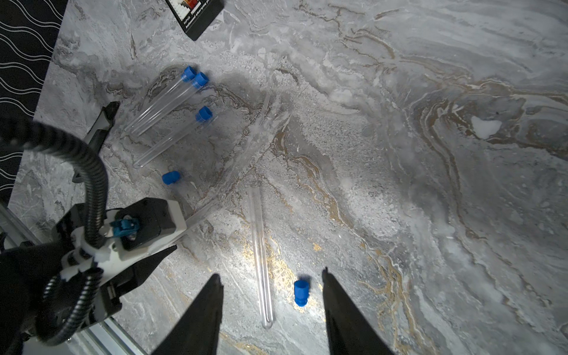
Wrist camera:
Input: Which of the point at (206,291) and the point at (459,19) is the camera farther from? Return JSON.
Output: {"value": "point at (459,19)"}
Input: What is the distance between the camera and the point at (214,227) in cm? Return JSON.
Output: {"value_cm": 26.7}
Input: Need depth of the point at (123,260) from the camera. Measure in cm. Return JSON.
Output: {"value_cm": 16.7}
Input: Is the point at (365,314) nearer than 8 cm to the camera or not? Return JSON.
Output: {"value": false}
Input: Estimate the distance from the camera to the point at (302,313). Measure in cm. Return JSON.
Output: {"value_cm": 21.8}
